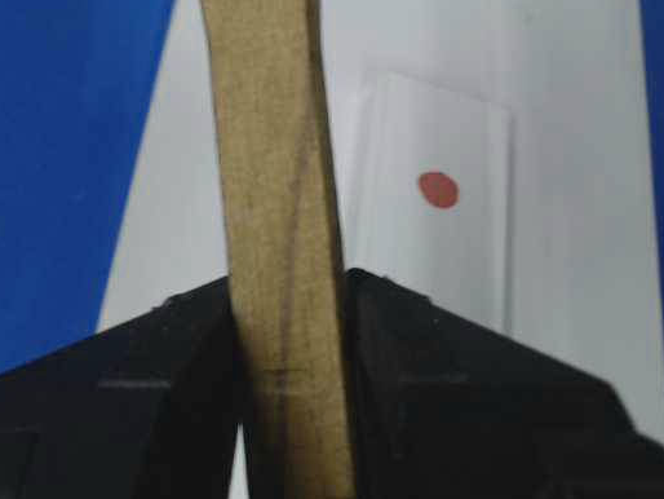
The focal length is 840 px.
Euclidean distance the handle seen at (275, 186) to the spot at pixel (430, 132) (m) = 0.204
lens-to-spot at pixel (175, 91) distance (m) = 0.320
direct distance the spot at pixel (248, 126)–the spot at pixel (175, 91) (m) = 0.203
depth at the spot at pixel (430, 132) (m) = 0.322
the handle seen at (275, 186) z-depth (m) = 0.126
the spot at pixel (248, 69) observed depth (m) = 0.126
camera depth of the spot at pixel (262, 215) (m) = 0.127
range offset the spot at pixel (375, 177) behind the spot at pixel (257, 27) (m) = 0.181
